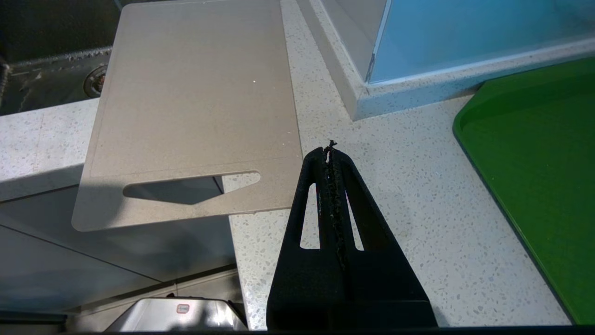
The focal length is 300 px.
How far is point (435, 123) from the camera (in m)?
0.383
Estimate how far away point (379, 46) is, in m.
0.303
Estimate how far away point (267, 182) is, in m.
0.340
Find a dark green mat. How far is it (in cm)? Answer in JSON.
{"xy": [535, 153], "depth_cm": 36.5}
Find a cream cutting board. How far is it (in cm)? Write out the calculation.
Pixel: (195, 92)
Endpoints: (95, 119), (293, 97)
Size in pixels = √((293 - 95)² + (119 - 97)²) = 199 px
Physical size ≈ 25.8 cm
Distance = focal length × physical size / size in pixels = 300 × 25.8 / 199 = 38.9 cm
